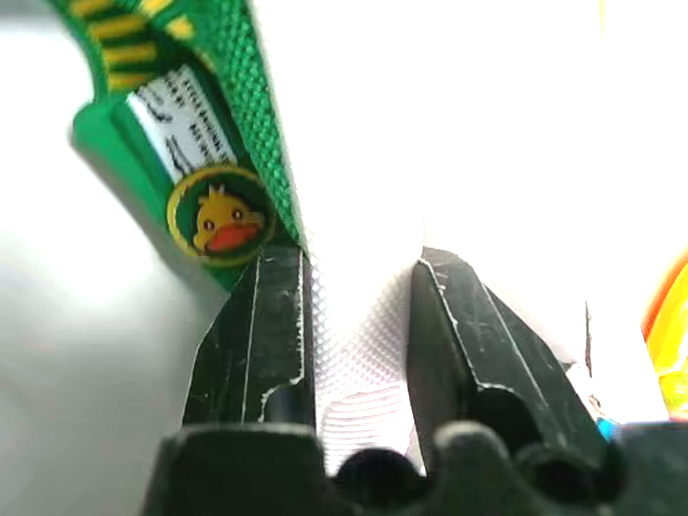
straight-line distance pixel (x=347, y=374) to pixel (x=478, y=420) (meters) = 0.031
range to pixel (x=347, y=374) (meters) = 0.094
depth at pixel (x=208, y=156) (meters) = 0.100
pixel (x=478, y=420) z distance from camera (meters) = 0.066
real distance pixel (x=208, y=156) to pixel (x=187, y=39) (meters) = 0.023
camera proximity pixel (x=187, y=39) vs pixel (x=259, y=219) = pixel (x=187, y=39)
